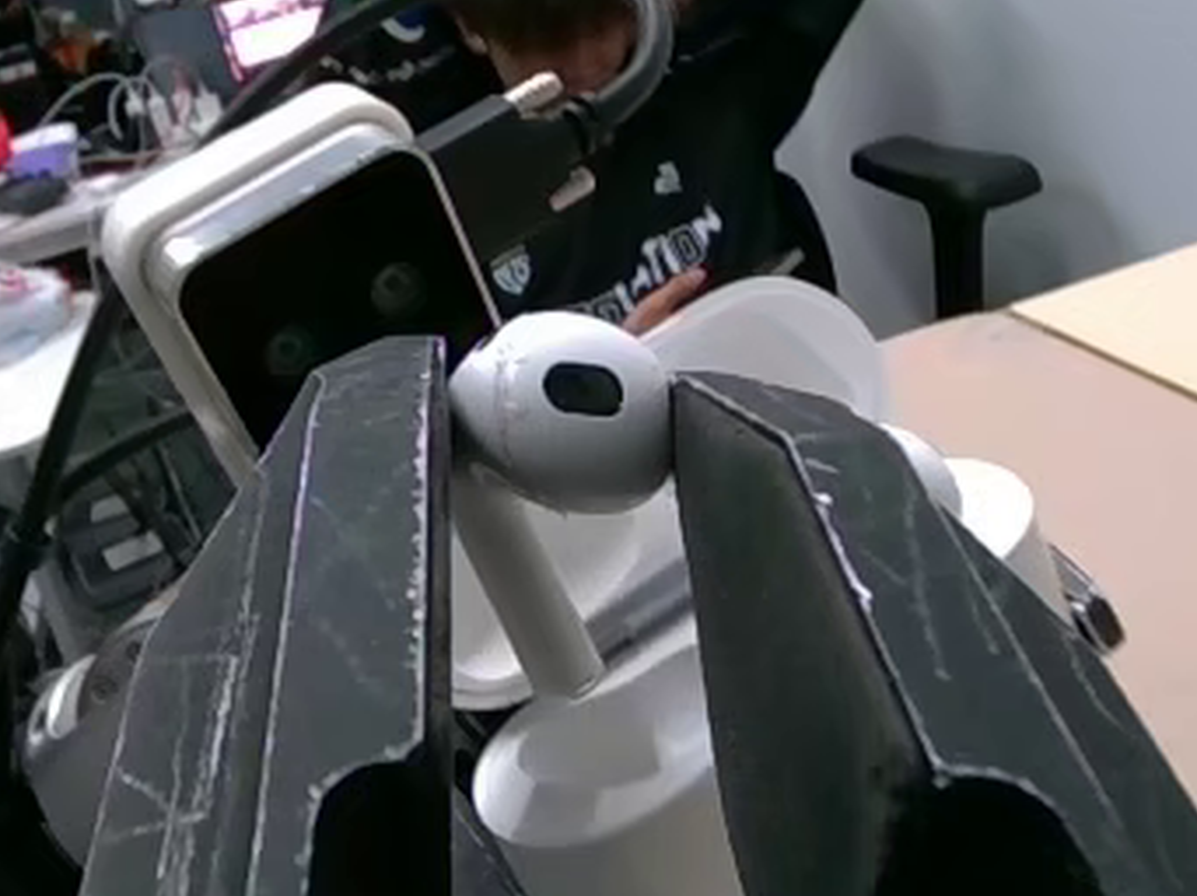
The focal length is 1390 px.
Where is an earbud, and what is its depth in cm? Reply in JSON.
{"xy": [565, 397], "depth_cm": 10.1}
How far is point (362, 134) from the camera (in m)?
0.191
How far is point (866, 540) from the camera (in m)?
0.071
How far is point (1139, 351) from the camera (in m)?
0.649
